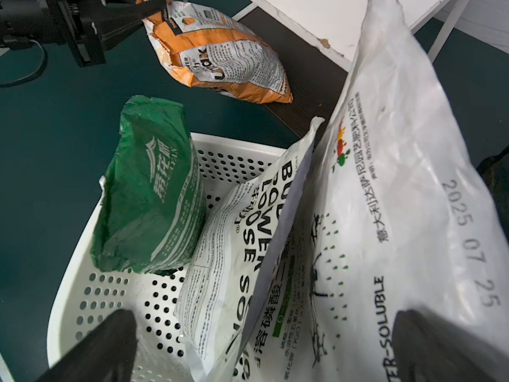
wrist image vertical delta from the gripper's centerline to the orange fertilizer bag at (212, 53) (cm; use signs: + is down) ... -5.4
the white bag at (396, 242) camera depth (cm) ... 10.7
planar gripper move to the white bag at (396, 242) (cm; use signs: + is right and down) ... (+5.1, -1.7)
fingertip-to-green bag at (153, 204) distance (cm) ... 14.2
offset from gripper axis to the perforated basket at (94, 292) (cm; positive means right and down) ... (-16.5, +14.4)
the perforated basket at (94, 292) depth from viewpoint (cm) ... 28.5
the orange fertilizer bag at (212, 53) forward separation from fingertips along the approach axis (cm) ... 25.5
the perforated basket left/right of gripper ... left
